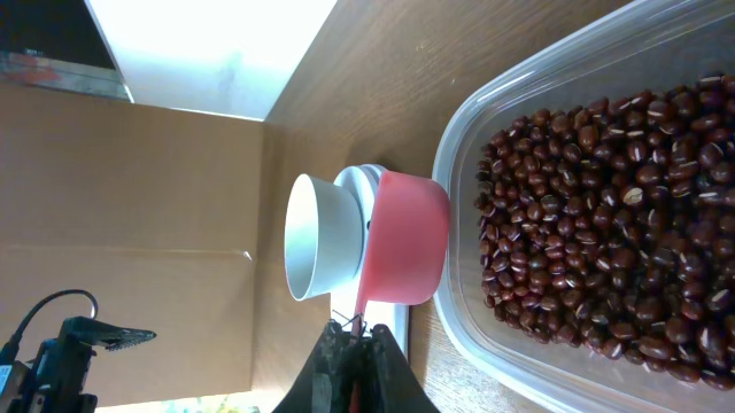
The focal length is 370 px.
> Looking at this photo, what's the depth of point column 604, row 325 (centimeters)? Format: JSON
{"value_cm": 13.1}
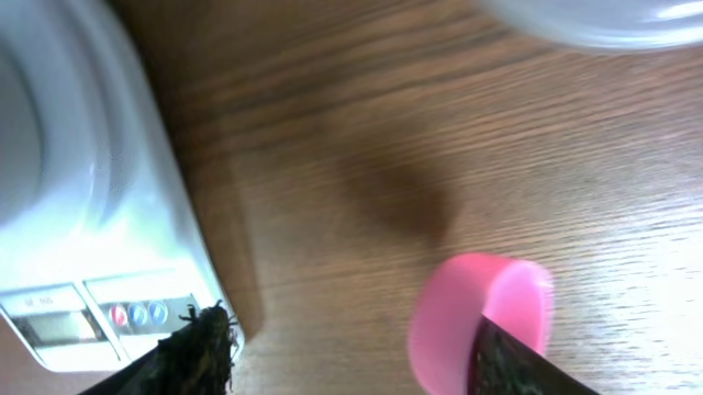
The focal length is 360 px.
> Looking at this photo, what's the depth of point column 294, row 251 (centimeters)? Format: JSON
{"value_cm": 17.5}
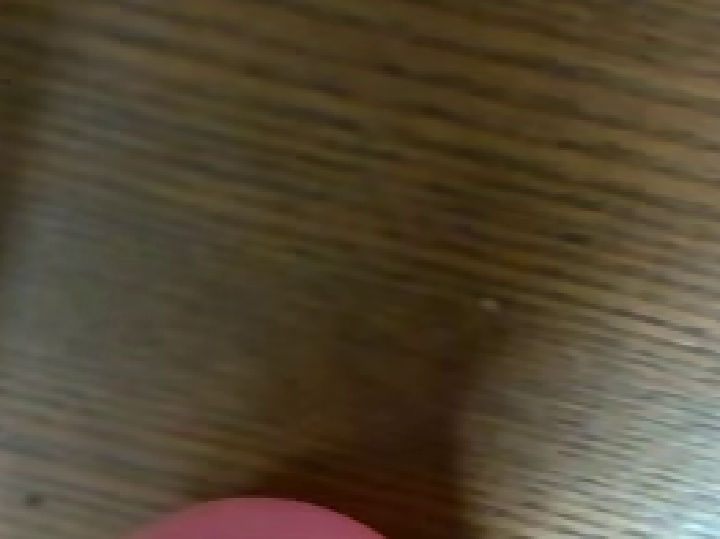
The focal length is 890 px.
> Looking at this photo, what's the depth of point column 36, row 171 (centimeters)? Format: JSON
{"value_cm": 9.6}
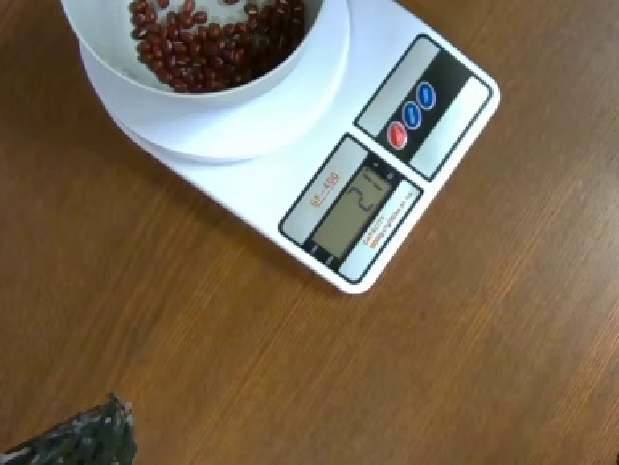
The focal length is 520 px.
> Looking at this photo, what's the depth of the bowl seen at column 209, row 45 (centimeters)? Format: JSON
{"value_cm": 28.4}
